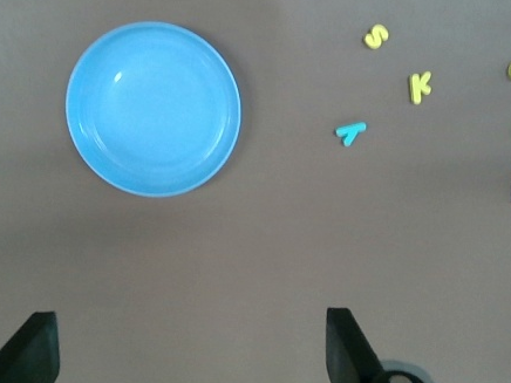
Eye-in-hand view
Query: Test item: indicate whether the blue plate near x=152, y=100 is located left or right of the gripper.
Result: Left.
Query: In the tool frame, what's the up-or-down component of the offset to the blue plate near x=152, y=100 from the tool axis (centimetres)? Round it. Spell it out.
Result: Up eight centimetres.
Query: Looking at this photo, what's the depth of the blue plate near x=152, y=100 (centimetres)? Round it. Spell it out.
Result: Fifty-three centimetres.
